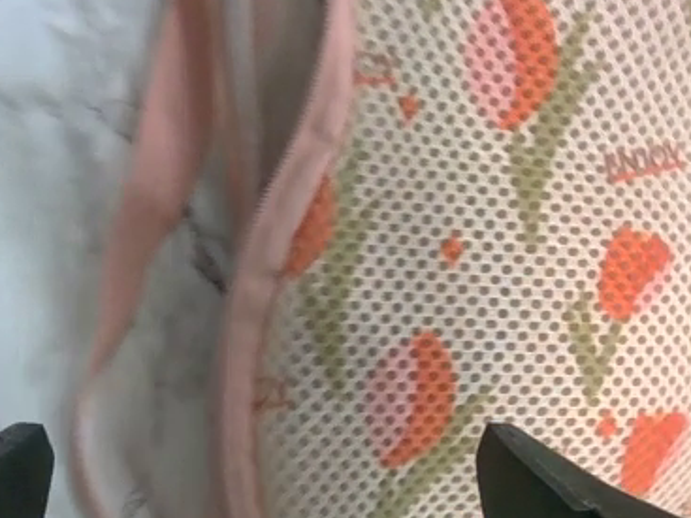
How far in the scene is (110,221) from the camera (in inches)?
7.72

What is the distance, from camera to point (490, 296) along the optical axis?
0.585 ft

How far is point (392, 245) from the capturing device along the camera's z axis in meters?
0.172

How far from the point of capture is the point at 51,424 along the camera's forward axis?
19.4 cm

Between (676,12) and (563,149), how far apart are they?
0.125 ft

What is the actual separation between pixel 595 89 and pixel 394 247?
5.6 centimetres

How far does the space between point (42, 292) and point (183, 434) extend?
0.050m

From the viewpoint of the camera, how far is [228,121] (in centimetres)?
18.9

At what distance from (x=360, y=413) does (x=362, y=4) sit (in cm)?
8.1

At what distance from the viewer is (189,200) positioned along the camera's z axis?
0.195 meters

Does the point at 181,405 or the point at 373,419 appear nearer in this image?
the point at 373,419

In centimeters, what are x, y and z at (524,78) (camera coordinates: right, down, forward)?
(3.7, -3.7, 17.7)

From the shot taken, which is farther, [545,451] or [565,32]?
[565,32]

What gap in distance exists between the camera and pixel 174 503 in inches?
8.02

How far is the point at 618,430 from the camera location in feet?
0.621

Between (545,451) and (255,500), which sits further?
(255,500)

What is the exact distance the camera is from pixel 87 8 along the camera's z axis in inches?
7.60

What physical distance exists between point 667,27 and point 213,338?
125 millimetres

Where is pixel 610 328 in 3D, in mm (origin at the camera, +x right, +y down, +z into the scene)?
(59, 16, 186)

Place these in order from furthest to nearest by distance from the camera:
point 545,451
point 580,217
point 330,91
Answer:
point 580,217, point 330,91, point 545,451

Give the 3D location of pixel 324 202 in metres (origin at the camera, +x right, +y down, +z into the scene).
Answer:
(-0.004, -0.011, 0.168)

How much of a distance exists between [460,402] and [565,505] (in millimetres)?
74

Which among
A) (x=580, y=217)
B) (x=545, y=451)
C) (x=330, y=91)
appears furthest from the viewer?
(x=580, y=217)
